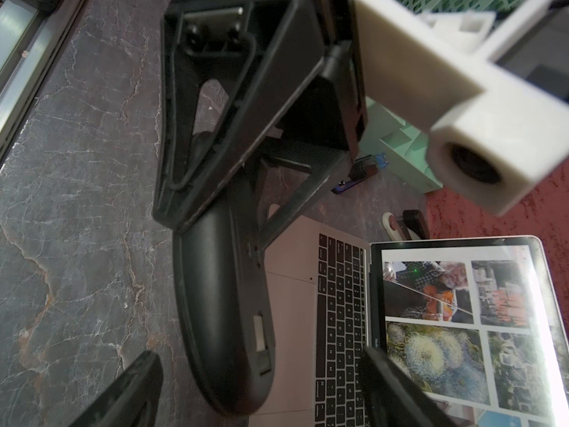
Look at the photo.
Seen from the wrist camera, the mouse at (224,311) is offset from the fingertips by 1 cm left.
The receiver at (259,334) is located 1 cm from the end effector's fingertips.
